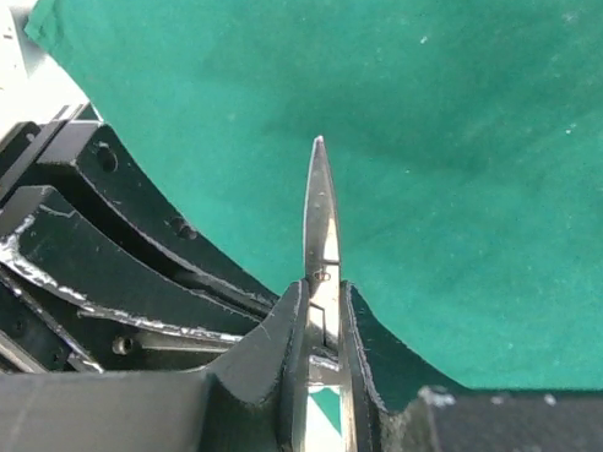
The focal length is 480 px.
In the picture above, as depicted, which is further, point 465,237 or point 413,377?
point 465,237

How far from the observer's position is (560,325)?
25.0cm

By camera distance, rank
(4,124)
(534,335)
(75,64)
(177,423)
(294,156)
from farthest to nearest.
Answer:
(4,124) → (75,64) → (294,156) → (534,335) → (177,423)

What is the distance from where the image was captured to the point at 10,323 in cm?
12.6

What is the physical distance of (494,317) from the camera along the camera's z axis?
0.890ft

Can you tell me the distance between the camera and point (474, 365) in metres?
0.291

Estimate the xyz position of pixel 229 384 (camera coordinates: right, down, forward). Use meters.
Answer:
(-0.011, 0.024, 0.074)

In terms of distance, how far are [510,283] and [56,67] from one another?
14.98 inches

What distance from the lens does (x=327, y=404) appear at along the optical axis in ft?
1.272

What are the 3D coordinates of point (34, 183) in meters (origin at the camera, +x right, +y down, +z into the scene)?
(-0.072, -0.012, 0.133)

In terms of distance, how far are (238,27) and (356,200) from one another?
12.4cm

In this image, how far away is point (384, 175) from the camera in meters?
0.275

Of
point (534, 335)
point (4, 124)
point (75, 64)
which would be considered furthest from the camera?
point (4, 124)

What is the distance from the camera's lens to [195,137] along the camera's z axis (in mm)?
348

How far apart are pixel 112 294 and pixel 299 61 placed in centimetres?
18.8

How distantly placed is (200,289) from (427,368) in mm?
93

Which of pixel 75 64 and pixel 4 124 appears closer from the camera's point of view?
pixel 75 64

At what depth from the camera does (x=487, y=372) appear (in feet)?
0.946

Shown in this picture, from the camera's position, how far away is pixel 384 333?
0.326 feet

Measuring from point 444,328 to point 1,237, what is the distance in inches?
9.74

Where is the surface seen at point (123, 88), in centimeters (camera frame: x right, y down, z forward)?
(-13.3, -10.3, 37.0)

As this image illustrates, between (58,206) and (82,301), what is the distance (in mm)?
25
